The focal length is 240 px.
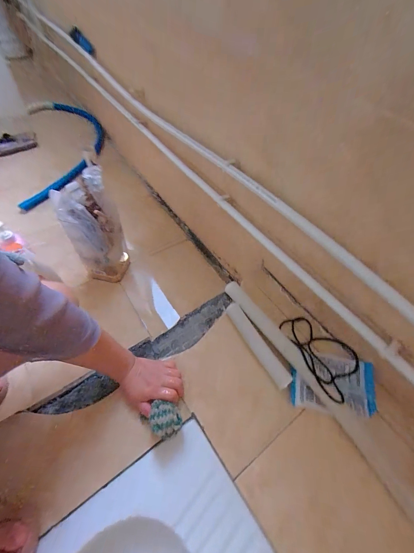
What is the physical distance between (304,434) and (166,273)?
69.0cm

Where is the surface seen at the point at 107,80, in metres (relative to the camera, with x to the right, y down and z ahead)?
(-0.366, -0.723, 0.899)

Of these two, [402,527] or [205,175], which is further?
[205,175]

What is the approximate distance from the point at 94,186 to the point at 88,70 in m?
0.856

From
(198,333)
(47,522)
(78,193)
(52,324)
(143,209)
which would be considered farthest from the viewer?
(143,209)

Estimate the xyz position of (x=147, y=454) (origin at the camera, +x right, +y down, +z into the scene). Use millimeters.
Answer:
(-100, 300, 412)

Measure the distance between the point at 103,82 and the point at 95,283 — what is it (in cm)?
79.8

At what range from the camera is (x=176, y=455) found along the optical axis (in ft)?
1.353

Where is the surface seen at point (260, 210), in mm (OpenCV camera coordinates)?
(120, -149, 548)

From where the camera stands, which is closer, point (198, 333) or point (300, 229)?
point (300, 229)

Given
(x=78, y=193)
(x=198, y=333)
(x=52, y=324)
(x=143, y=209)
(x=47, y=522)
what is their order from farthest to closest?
(x=143, y=209), (x=78, y=193), (x=198, y=333), (x=47, y=522), (x=52, y=324)

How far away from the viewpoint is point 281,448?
427 mm

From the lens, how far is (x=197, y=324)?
1.849 ft

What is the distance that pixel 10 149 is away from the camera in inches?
45.35

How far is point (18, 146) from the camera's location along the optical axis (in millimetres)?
1160

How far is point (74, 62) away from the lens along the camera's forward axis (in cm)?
115.7

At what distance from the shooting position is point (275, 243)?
0.576 m

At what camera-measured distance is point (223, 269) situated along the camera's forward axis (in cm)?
84.4

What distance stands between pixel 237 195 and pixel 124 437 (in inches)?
21.73

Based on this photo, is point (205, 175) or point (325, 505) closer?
point (325, 505)

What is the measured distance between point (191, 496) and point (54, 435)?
251mm

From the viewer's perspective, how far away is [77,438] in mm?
421

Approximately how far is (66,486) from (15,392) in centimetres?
33.1
